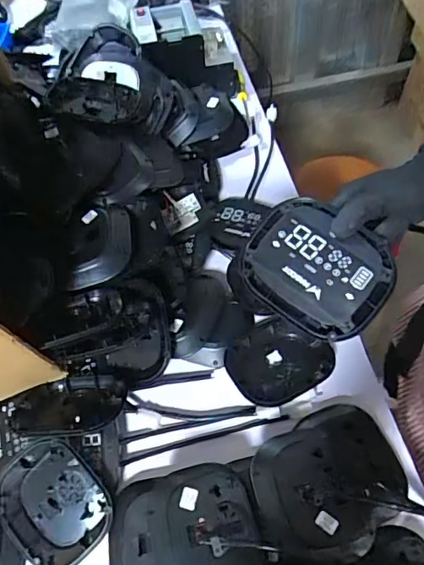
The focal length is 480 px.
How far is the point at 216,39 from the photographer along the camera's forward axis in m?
0.945

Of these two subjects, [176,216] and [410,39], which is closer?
[176,216]

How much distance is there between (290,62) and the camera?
1713 mm

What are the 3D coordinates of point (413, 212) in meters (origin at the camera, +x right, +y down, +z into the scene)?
(0.200, -0.069, 0.482)

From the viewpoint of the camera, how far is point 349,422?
1.950 ft

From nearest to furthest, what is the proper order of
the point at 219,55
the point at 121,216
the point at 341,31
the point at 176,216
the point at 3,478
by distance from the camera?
the point at 3,478
the point at 121,216
the point at 176,216
the point at 219,55
the point at 341,31

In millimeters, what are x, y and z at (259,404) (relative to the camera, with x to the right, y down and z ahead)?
(62, 157, 620)

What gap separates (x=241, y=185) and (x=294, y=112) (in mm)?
1011

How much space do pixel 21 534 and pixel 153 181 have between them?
1.669 ft

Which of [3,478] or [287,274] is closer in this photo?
[287,274]

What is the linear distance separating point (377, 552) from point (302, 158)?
1.509m

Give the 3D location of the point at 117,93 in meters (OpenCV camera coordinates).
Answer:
(-0.150, -0.301, 0.774)

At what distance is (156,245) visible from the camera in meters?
0.704

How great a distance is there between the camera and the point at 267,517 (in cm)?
50.5

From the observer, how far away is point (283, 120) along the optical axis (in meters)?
1.731

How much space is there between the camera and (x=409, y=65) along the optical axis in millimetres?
1813

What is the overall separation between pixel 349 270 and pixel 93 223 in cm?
36.1

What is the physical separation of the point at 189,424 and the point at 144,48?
2.031 feet

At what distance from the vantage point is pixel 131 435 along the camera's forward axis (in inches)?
24.34

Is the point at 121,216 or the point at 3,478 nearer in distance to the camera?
the point at 3,478

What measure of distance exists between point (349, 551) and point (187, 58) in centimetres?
79.5

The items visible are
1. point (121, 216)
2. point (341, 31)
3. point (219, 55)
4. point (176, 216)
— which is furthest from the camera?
point (341, 31)

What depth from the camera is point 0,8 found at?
43.50 inches
